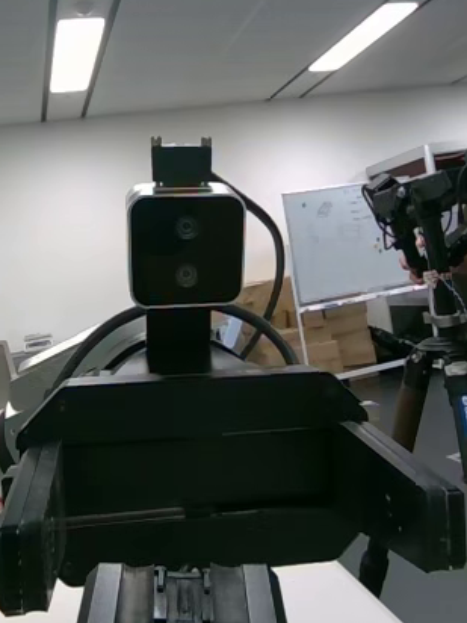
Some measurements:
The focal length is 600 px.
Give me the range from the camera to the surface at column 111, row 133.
Close to 5201 millimetres.
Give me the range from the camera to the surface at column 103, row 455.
Close to 184 millimetres.
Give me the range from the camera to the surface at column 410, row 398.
Close to 1070 millimetres.
